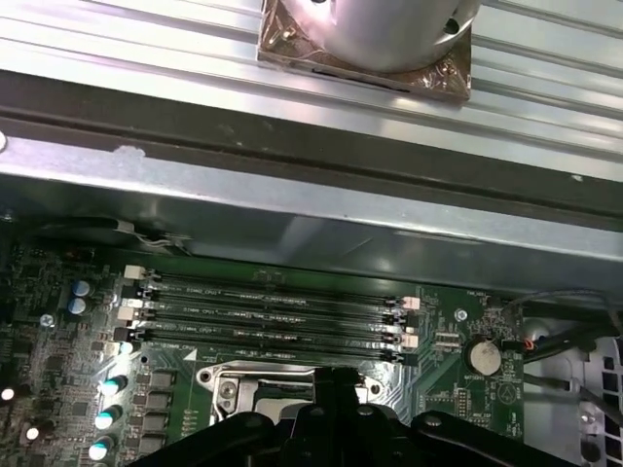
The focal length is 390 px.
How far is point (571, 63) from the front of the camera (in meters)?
0.324

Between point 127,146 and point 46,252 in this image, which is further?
point 46,252

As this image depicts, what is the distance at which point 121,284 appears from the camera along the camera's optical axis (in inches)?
8.02

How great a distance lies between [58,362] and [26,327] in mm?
24

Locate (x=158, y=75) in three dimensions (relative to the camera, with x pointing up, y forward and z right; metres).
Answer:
(0.107, 0.253, -0.100)

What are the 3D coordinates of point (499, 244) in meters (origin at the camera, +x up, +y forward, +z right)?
(-0.002, 0.085, 0.042)

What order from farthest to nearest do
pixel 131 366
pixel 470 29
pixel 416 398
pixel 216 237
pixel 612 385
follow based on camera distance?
pixel 470 29, pixel 612 385, pixel 416 398, pixel 131 366, pixel 216 237

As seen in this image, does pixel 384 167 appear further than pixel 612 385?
No

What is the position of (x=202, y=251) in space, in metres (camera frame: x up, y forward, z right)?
(-0.007, 0.203, -0.056)

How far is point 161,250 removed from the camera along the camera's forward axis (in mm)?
203

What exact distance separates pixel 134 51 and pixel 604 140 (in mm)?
365

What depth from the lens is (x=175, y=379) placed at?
20.1cm

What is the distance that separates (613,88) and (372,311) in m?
0.300

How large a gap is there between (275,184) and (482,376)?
214mm

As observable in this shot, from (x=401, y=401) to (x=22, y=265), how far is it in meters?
0.217

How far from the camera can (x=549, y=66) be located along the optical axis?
31.9 cm

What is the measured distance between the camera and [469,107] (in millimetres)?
295

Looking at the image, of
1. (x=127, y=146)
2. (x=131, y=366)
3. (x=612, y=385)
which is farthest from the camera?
(x=612, y=385)

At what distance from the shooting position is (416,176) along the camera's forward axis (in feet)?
0.260

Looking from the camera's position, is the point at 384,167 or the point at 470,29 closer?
the point at 384,167

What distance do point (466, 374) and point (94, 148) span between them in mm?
231

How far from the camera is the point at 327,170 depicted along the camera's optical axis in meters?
0.077

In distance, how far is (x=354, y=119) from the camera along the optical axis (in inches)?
10.82
